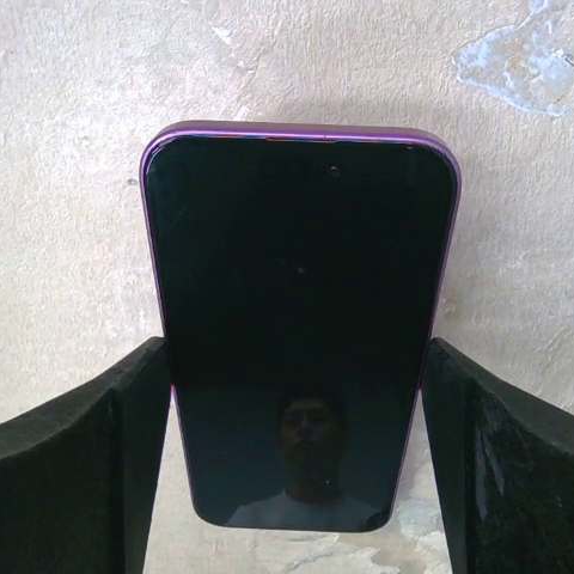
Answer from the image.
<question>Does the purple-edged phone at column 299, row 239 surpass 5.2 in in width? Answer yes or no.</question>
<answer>No.</answer>
